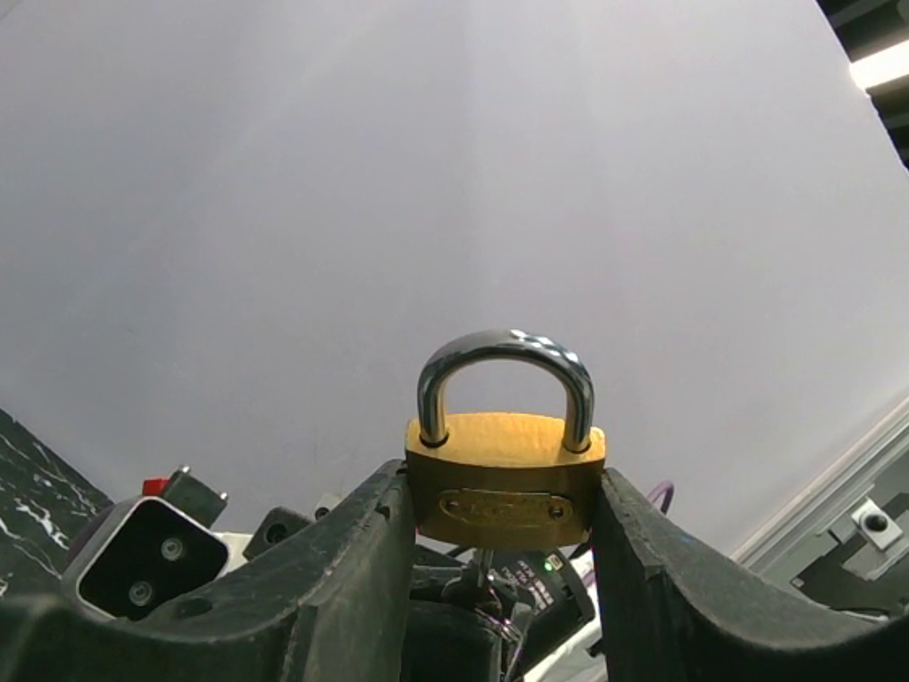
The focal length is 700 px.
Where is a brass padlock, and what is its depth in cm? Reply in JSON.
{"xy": [503, 467], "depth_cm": 12.8}
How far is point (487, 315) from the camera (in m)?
0.807
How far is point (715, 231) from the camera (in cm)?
80.9
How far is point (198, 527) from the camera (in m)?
0.266
